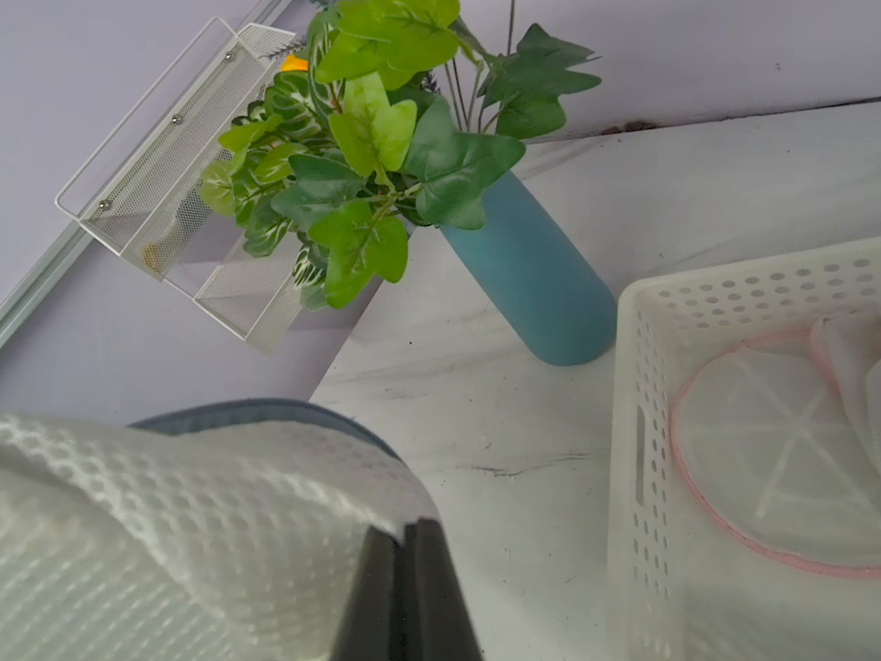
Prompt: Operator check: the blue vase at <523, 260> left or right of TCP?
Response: right

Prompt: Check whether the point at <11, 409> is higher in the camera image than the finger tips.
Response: yes

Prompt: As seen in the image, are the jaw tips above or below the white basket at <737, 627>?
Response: above

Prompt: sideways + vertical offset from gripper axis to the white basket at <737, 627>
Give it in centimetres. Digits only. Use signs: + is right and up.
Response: (21.3, -23.5)

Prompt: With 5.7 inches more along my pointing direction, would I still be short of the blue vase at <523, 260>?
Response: yes

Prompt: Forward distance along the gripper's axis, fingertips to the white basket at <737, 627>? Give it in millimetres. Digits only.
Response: 118

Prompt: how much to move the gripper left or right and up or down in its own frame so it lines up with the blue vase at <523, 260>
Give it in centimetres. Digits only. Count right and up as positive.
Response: (10.2, -8.2)

